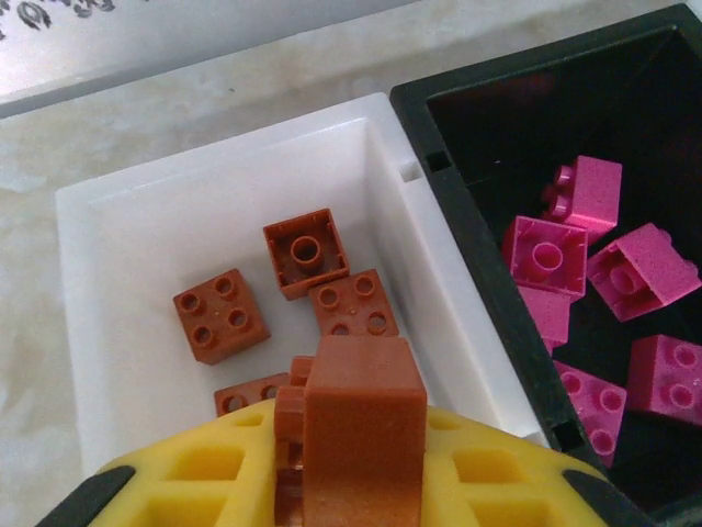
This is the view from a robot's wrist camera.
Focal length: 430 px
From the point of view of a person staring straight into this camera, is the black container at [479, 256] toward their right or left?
left
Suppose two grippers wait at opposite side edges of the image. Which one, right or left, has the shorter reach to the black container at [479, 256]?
right
